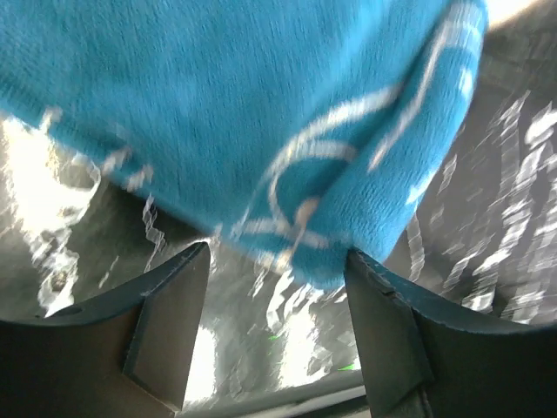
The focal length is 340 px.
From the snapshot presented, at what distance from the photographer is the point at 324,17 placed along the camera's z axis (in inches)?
4.88

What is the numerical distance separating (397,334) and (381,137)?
0.09 m

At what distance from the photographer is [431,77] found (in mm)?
138

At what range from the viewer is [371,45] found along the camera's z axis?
0.14 meters

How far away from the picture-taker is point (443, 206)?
21.6cm

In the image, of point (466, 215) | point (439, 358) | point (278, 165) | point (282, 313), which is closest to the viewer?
point (439, 358)

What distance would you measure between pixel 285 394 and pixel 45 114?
0.20m

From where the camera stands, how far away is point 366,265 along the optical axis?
118 mm

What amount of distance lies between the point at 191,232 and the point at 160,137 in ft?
0.18

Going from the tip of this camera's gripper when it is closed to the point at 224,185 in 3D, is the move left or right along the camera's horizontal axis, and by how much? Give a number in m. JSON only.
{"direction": "left", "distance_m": 0.020}

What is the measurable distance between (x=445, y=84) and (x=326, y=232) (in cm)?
7.8

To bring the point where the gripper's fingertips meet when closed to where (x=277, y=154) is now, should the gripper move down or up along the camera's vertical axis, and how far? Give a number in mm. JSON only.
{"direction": "up", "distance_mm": 43}

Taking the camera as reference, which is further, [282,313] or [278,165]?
[282,313]

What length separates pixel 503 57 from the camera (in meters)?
0.19

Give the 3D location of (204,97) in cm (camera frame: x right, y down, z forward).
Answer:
(-2.7, -4.1, 12.0)

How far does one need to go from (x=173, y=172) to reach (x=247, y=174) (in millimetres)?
29

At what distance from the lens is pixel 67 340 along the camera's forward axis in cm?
5.1

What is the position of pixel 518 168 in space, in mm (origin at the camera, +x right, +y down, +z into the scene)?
(163, -30, 229)

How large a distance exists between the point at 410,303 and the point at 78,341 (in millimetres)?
72

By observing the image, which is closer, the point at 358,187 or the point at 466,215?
the point at 358,187

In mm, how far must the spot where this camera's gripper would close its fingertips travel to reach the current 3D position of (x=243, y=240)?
16

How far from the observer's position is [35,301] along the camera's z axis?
0.15 meters

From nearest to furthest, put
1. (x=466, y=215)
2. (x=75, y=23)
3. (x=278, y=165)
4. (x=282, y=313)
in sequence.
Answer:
(x=75, y=23) → (x=278, y=165) → (x=282, y=313) → (x=466, y=215)

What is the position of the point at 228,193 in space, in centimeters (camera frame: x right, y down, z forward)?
(-2.1, -0.7, 13.7)

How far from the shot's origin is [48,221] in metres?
0.14

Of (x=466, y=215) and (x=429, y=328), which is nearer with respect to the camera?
(x=429, y=328)

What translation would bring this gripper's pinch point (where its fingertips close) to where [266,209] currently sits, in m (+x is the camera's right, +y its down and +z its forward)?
(-0.004, -0.021, 0.000)
